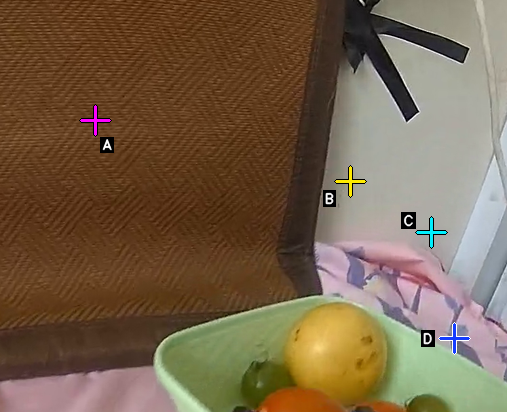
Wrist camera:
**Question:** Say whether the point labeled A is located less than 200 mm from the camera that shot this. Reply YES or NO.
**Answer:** NO

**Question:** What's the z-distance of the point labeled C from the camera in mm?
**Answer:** 570 mm

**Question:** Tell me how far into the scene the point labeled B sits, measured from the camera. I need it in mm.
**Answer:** 487 mm

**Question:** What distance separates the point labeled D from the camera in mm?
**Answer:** 395 mm

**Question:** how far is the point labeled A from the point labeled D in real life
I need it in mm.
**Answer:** 333 mm

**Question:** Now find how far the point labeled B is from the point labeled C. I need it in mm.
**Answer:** 151 mm

